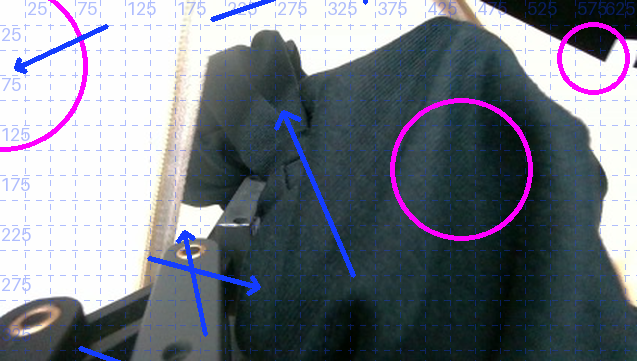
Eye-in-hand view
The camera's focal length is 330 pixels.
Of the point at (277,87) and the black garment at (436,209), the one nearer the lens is the black garment at (436,209).
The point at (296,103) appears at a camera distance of 10.4 centimeters.
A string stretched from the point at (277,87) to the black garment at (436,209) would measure 6.7 centimeters.
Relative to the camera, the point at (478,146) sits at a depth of 6.6 centimeters.
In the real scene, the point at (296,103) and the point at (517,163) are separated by 6.5 centimeters, point to point.
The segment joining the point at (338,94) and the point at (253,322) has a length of 5.2 centimeters.
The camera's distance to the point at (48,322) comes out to 5.2 centimeters.
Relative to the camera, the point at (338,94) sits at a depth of 7.3 centimeters.
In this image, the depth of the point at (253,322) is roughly 6.7 centimeters.
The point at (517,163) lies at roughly 6.2 centimeters from the camera.
